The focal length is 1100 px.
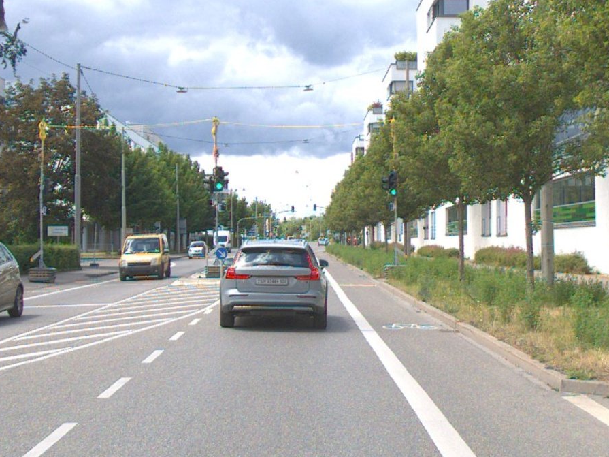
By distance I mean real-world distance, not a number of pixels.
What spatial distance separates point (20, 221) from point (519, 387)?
54.3m

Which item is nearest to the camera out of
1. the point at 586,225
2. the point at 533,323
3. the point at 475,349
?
the point at 475,349

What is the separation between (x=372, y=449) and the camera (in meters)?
8.20

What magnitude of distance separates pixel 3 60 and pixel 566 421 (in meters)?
43.8

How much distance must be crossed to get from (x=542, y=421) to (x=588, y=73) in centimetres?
474

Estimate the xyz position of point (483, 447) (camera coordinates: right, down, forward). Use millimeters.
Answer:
(1355, 1574, 8269)

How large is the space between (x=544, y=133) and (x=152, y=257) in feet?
86.7

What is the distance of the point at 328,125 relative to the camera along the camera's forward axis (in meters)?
43.1

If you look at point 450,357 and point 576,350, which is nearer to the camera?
point 576,350

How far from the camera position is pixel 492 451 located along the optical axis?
26.7 ft

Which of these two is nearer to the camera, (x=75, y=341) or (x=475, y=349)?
(x=475, y=349)

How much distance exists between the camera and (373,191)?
1967 inches

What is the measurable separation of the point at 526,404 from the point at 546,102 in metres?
11.2

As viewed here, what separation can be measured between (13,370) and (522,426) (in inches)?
257

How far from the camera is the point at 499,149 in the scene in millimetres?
20602

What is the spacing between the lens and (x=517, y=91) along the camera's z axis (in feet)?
67.2

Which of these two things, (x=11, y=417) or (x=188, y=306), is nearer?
(x=11, y=417)

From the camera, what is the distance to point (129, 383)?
11.7 m

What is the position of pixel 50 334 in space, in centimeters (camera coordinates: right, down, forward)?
(-414, 164, 1797)

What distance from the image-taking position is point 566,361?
489 inches

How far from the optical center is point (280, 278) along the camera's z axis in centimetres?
1802

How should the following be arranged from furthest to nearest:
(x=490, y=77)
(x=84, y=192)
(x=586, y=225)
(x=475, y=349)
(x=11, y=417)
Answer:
1. (x=84, y=192)
2. (x=586, y=225)
3. (x=490, y=77)
4. (x=475, y=349)
5. (x=11, y=417)

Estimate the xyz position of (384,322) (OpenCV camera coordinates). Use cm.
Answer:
(149, 167, 2040)
